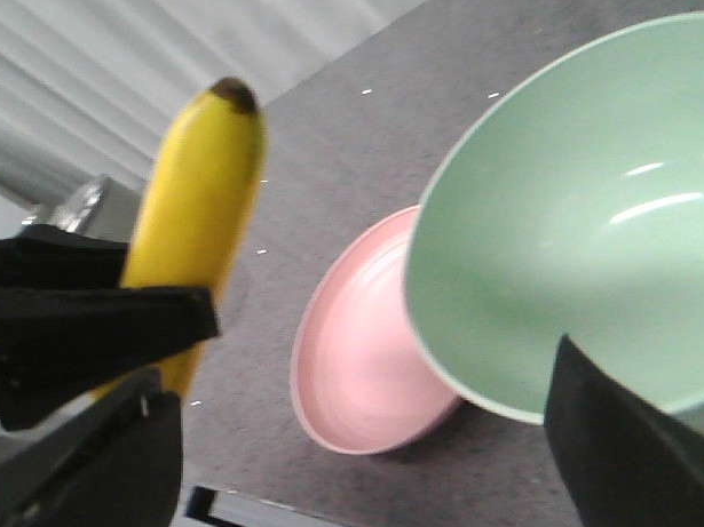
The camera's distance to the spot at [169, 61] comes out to 991 mm.
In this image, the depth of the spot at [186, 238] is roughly 186 mm.
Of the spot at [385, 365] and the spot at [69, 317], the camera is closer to the spot at [69, 317].
